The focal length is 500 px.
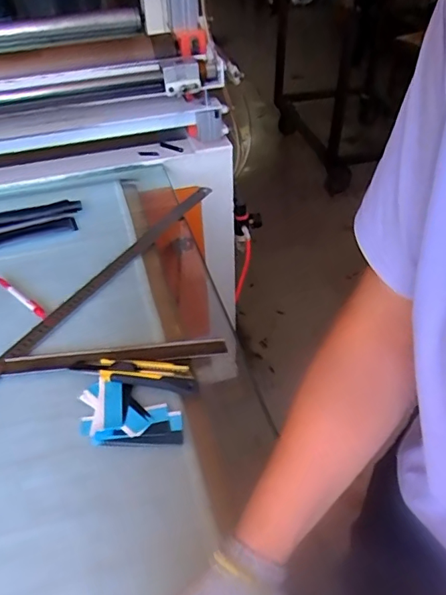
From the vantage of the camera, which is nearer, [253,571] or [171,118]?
[253,571]

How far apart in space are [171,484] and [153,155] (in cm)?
78.7

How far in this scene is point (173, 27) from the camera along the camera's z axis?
1087 millimetres

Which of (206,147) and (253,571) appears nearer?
(253,571)

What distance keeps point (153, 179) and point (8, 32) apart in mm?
784

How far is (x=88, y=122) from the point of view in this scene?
1018 mm

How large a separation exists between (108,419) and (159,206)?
642 millimetres

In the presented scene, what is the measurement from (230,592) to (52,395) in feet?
1.19

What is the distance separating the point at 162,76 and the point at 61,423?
74.0 cm

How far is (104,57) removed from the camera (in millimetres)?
1041

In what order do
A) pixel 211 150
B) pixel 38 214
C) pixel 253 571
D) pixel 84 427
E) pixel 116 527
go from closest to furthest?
pixel 253 571, pixel 116 527, pixel 84 427, pixel 38 214, pixel 211 150

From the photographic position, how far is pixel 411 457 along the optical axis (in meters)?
0.47

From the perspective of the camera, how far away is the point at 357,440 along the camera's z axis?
1.302ft

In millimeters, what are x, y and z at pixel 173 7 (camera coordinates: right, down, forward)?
(-108, -629, 1086)

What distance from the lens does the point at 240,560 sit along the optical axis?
0.36 metres

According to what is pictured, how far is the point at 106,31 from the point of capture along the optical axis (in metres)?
1.54

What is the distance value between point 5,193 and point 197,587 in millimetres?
879

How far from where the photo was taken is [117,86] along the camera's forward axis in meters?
1.00

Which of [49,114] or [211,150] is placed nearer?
[49,114]

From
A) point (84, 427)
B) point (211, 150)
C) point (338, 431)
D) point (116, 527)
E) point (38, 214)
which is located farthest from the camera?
point (211, 150)

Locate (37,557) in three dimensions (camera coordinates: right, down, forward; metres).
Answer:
(-0.180, 0.252, 0.483)

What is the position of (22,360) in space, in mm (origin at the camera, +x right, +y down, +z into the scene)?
(-266, 84, 662)

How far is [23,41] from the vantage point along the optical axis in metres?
1.51
